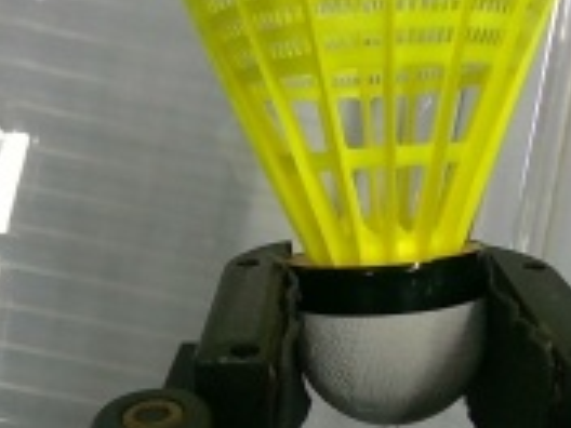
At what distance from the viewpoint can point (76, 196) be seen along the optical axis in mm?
190

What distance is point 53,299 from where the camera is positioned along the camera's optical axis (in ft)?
0.615

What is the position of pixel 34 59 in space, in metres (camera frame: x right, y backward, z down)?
(-0.066, -0.192, -0.040)

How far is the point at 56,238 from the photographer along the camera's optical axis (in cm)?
18.9

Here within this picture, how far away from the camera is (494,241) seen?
0.193 m

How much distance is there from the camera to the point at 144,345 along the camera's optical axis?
18.8 cm

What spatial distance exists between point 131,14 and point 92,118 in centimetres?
2.9

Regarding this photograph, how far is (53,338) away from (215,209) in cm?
5.5

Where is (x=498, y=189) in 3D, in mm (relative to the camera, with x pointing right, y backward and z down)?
(59, -195, -7)

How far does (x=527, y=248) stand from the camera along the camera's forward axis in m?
0.193

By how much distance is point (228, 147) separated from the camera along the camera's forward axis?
192mm

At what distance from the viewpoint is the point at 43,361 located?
18.6 cm

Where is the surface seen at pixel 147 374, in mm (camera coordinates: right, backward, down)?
(-37, -188, 43)

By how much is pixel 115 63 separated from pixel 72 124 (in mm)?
20

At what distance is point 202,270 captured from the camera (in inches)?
7.48
